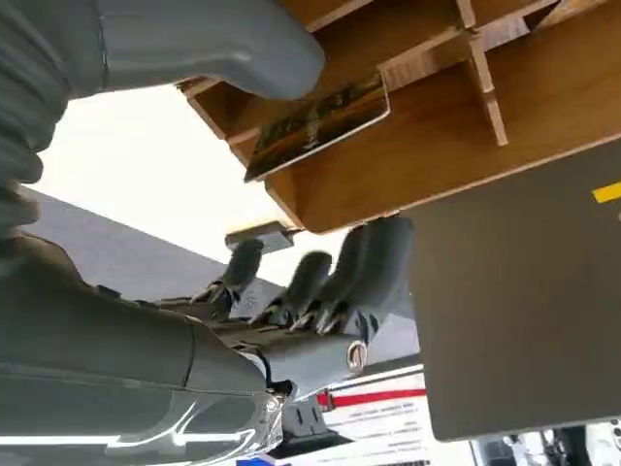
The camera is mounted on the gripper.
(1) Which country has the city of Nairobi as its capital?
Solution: Nairobi is the capital of Kenya.
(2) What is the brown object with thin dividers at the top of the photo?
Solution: It is a wooden organizer or tray with compartments.
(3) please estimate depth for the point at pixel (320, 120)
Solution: ~151 millimetres.
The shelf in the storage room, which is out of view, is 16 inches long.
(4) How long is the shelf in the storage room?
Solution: 16 inches
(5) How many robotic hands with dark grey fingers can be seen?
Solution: There is one robotic hand.
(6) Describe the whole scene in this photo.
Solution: A dark grey robotic hand reaches in from the left, close to a brown wooden organizer with dividers. A thin card with a dark picture on it sticks out of the organizer, and a large plain grey panel is on the right. The background has a bright white area and some cluttered items near the bottom.
